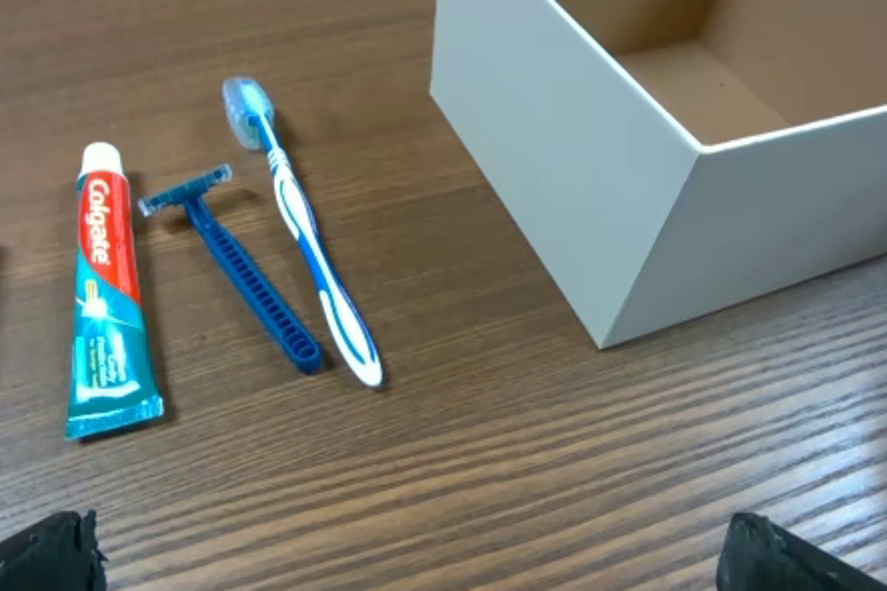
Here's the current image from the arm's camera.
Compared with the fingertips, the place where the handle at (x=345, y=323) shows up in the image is higher.
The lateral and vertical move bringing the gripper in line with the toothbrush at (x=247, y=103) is 3 inches left and 1 inch up.
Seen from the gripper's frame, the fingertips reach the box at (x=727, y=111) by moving 7 inches right, 1 inch up and 12 inches forward.
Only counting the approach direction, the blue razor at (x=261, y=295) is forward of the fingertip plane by 7 inches.
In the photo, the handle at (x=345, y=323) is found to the left of the gripper.
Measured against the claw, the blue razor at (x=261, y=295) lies left.
